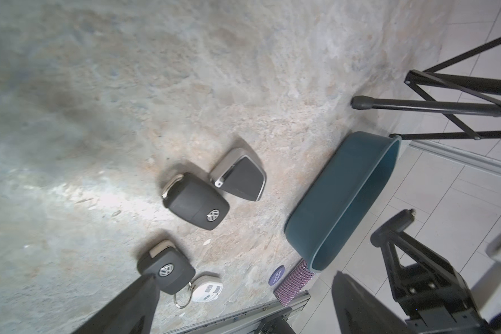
Measured from the fingertips, the dark teal storage box near (335, 204) is 22.4 centimetres away.
The left-right offset of the black car key near (190, 198) with respect to the end effector is 4.4 centimetres to the left.
In the pointing direction, the distance still to close between the jaws and the black car key near (190, 198) is 6.2 centimetres.
